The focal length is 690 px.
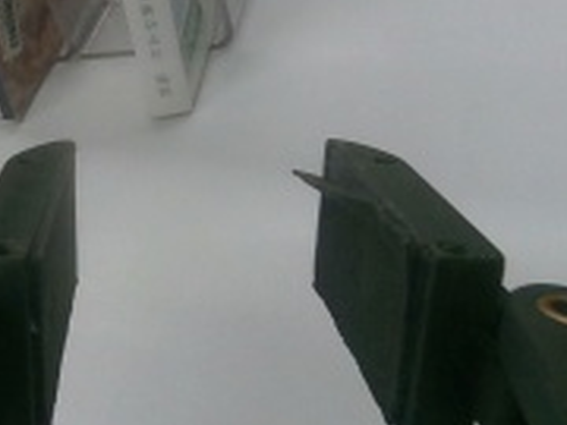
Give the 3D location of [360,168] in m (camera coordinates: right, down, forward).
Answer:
(0.009, -0.006, 0.092)

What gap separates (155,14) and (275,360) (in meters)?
0.126

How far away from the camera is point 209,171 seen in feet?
0.819

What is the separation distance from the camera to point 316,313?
205 millimetres

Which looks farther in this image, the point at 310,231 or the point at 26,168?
the point at 310,231

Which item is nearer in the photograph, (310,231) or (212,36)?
(310,231)

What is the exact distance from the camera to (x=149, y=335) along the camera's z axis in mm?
206

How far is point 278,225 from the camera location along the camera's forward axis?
229mm

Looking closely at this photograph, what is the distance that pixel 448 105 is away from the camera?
0.256 meters

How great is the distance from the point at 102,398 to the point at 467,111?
6.11 inches

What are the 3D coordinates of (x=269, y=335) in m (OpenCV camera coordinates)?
(-0.005, 0.035, 0.202)

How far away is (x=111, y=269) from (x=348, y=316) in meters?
0.147

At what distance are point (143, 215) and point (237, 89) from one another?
7.2cm

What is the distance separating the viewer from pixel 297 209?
0.233 metres

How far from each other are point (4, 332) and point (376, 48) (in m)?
0.238

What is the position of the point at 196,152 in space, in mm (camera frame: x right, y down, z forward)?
(-33, -22, 258)

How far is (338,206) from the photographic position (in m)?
0.093

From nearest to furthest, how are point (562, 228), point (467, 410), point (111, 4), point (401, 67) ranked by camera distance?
point (467, 410) → point (562, 228) → point (401, 67) → point (111, 4)

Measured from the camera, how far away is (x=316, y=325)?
20.2cm

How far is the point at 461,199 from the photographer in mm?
226

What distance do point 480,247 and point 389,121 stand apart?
0.597 ft

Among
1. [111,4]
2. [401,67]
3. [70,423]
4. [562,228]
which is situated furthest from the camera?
[111,4]

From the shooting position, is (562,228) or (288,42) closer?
(562,228)
